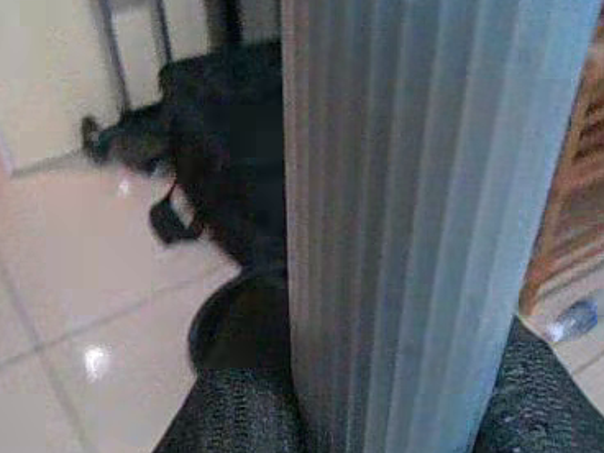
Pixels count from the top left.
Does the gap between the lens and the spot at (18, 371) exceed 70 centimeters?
yes
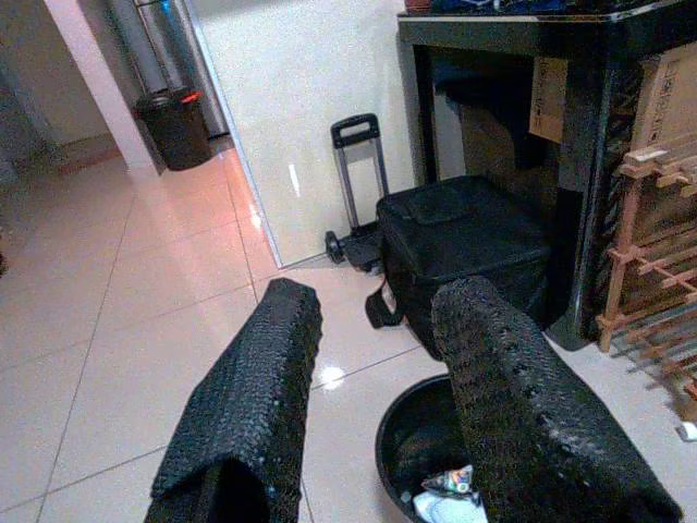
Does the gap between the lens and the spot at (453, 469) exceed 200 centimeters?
no
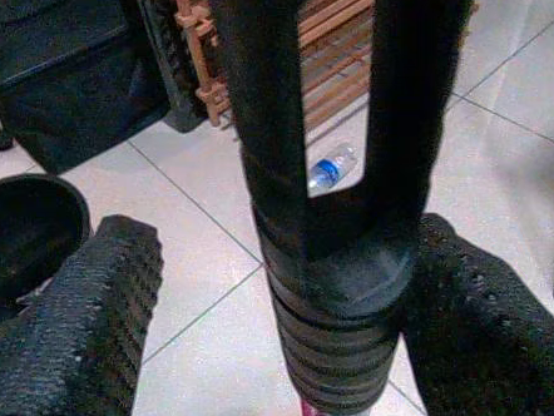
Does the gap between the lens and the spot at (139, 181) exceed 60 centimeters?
yes
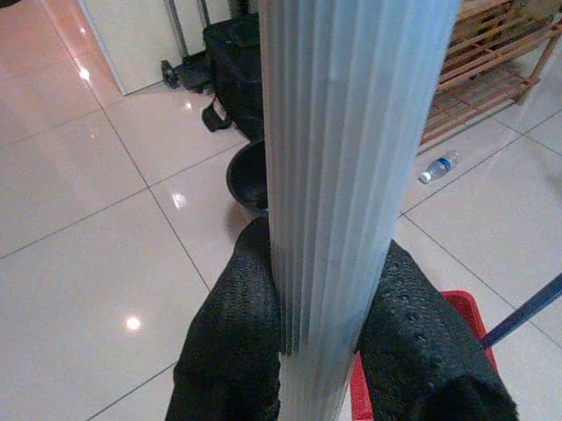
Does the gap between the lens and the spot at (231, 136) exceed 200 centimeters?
no
